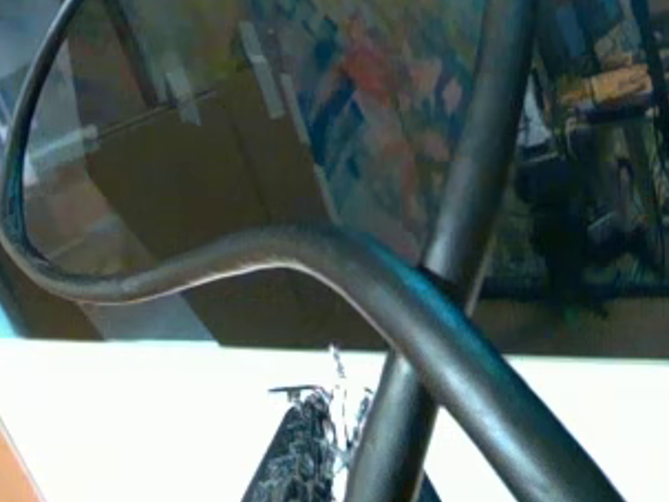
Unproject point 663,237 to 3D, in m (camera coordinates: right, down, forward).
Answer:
(0.224, -0.010, 0.490)

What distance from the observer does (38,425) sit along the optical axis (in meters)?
1.090

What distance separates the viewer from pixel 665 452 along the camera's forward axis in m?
0.487

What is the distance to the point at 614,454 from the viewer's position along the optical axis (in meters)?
0.511

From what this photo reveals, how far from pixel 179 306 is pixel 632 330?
1.585ft

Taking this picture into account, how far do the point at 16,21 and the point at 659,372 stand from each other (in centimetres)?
71.4

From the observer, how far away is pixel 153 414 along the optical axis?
2.871 ft

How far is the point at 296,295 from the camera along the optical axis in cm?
68.9

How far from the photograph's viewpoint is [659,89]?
451 mm

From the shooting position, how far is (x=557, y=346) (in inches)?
22.50

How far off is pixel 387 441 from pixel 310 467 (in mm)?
11

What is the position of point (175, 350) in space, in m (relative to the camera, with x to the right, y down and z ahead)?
(-0.182, 0.112, 0.826)

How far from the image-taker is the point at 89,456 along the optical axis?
40.60 inches

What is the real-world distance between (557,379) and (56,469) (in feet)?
2.840

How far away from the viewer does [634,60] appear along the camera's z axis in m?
0.450

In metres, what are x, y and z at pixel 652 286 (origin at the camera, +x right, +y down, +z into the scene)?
(0.223, 0.024, 0.508)

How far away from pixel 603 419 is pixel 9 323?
0.916 metres
